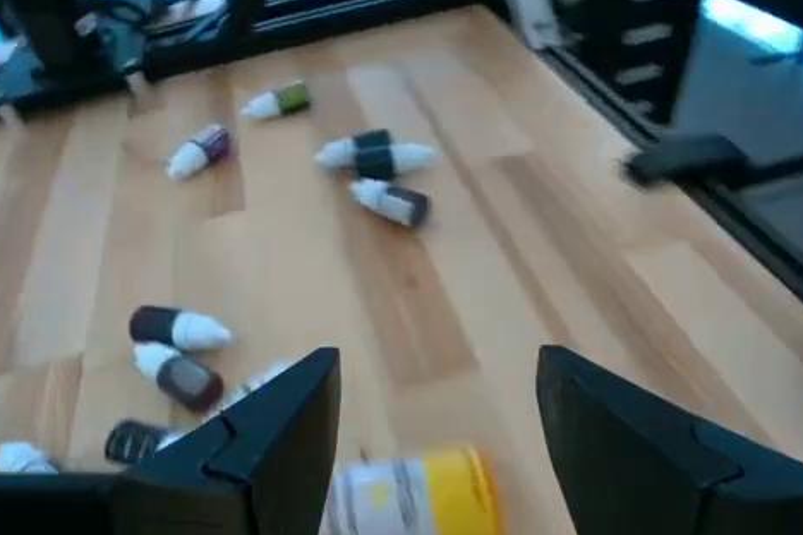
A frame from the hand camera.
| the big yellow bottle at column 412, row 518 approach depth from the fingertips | 1.4 in |
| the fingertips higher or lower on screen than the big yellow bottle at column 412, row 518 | higher |
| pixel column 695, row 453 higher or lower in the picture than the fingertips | lower |
